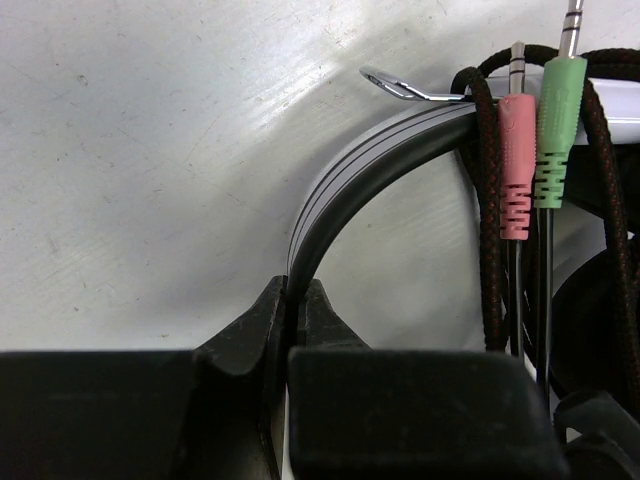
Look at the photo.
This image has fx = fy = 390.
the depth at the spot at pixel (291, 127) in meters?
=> Around 0.13 metres
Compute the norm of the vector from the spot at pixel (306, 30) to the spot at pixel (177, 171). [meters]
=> Around 0.06 metres
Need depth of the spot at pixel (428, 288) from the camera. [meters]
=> Around 0.19 metres
